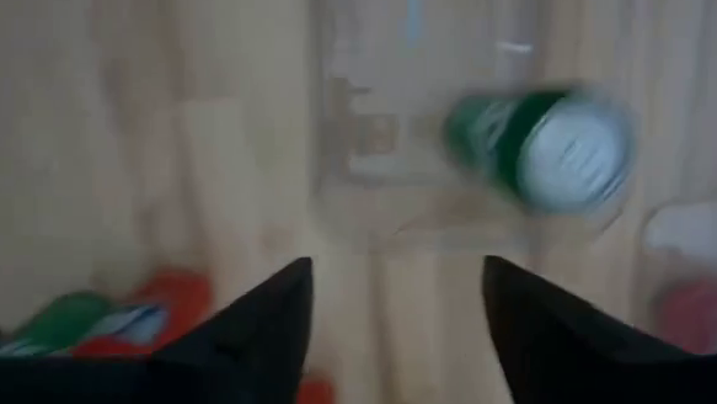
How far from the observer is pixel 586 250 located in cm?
34.3

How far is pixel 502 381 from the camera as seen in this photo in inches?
14.52

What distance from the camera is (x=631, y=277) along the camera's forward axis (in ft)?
1.156

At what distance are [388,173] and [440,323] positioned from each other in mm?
142

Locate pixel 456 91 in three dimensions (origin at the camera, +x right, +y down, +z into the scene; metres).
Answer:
(0.074, -0.083, 0.301)

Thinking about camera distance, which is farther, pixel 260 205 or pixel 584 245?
pixel 584 245

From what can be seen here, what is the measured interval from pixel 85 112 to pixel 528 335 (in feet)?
1.062

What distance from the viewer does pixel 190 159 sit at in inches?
11.75

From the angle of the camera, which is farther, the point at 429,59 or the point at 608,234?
the point at 608,234

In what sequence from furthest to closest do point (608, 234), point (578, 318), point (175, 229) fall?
1. point (608, 234)
2. point (175, 229)
3. point (578, 318)

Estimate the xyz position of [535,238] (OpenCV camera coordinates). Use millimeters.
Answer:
(148, 30, 336)

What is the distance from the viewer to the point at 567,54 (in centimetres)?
30.1

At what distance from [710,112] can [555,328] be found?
363 mm

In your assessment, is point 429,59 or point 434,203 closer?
point 429,59

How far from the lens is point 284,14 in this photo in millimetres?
279

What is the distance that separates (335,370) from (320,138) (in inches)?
8.00

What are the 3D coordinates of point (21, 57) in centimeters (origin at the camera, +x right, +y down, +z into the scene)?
(-23.6, -10.1, 27.3)

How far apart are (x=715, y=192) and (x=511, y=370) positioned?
366 mm

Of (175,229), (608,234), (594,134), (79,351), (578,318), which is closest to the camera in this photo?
(578,318)

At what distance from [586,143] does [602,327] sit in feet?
0.466

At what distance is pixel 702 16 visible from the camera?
0.301 m

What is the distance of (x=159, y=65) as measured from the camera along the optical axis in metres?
0.281

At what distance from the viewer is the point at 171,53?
11.00 inches
